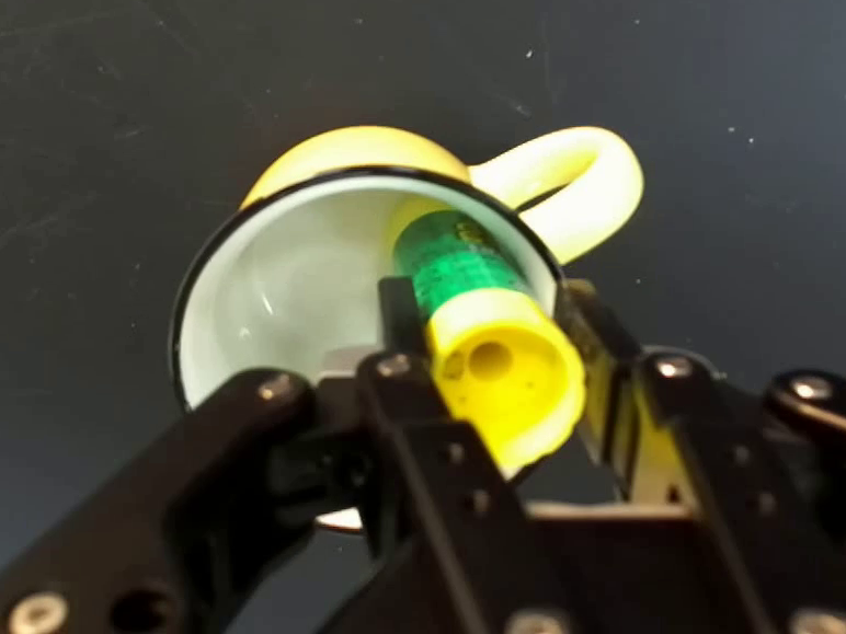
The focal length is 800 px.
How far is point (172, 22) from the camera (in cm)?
25.0
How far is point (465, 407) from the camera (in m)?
0.15
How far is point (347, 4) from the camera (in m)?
0.25
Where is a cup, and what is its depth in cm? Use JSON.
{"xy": [276, 301], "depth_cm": 21.1}
